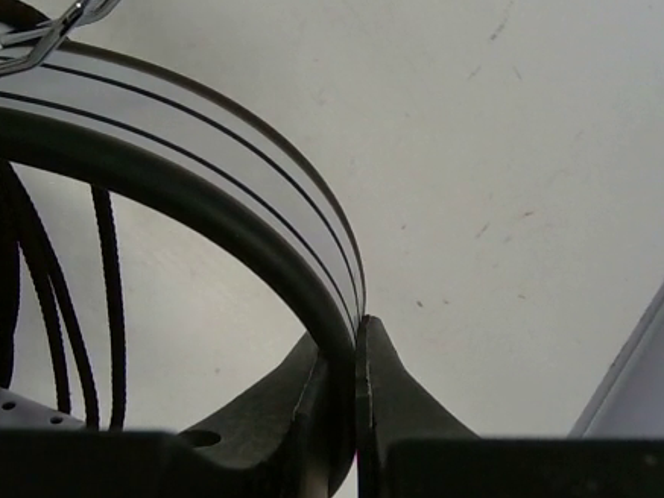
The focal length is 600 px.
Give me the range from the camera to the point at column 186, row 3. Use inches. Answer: About 11.8 inches.
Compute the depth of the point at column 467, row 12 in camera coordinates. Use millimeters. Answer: About 379 millimeters.
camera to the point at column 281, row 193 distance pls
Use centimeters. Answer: About 11.2 centimeters.
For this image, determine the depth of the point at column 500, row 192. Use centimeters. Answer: About 40.5 centimeters.
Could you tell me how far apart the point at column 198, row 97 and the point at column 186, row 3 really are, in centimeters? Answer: About 21.4 centimeters.
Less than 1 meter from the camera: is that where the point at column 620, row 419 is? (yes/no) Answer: Yes.
